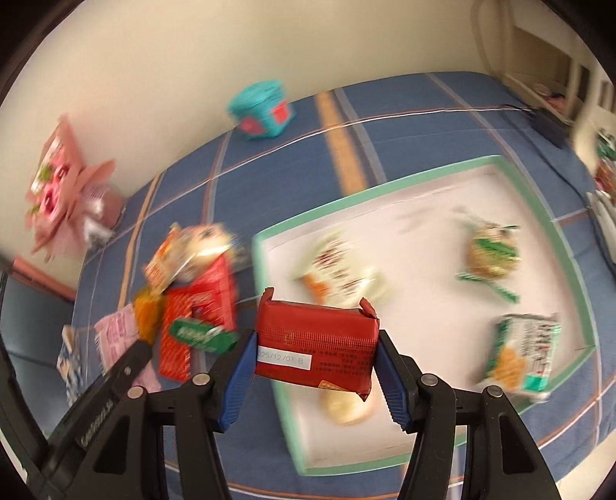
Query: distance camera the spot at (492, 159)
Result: 18.3 cm
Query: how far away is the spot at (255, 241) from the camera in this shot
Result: 22.8 cm
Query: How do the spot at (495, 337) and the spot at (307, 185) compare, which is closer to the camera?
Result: the spot at (495, 337)
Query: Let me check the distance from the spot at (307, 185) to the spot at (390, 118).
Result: 16.8 cm
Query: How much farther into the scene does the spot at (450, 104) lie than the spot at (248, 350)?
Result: 16.7 cm
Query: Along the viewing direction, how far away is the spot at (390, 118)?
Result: 27.8 cm
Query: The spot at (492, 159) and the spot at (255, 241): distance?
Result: 27.7 cm
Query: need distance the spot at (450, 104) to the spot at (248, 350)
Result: 42.6 cm
